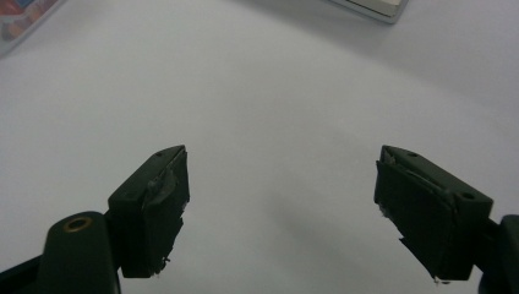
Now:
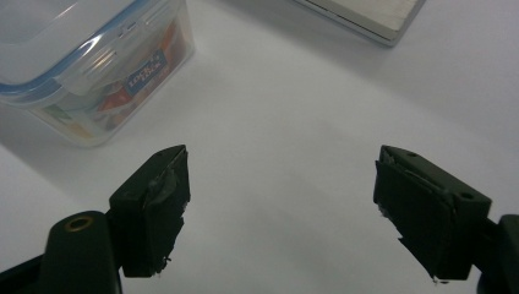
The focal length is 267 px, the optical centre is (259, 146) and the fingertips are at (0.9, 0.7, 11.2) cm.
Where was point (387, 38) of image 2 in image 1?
[387, 15]
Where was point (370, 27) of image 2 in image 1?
[367, 4]
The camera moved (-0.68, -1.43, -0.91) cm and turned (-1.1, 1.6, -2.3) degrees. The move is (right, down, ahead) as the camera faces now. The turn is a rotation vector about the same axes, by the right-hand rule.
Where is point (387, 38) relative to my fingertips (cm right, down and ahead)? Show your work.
Match in image 1: (387, 15)
Lens distortion: small
With the camera's turn undone = (387, 15) rotated by (1.1, -1.6, 2.3) degrees = (384, 15)
Disparity in y = 15 - 38 = -23 px
Pixels from centre = 15 - 146 = -131 px
Depth = (focal length * move down - pixels from centre * move ahead) / disparity = (267 * (-1.43) - (-131) * (-0.91)) / (-23) = (-381.81 - 119.21) / (-23) = -501.02 / (-23) = 21.8 cm
Right of the camera ~ 10.6 cm
Down from the camera ~ -8.9 cm
Offset = (right, down, depth) - fingertips = (10.6, -8.9, 21.8) - (0.9, 0.7, 11.2) = (9.7, -9.6, 10.6) cm
Is that point where the fingertips would close? no
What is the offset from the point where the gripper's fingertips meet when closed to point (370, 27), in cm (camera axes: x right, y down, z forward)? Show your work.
Match in image 1: (367, 4)
Lens distortion: small
With the camera's turn undone = (367, 4) rotated by (1.1, -1.6, 2.3) degrees = (365, 3)
Disparity in y = 3 - 27 = -24 px
Pixels from centre = 3 - 146 = -143 px
Depth = (focal length * move down - pixels from centre * move ahead) / disparity = (267 * (-1.43) - (-143) * (-0.91)) / (-24) = (-381.81 - 130.13) / (-24) = -511.94 / (-24) = 21.3 cm
Right of the camera ~ 9.0 cm
Down from the camera ~ -9.6 cm
Offset = (right, down, depth) - fingertips = (9.0, -9.6, 21.3) - (0.9, 0.7, 11.2) = (8.1, -10.3, 10.1) cm
Is that point where the fingertips would close? no
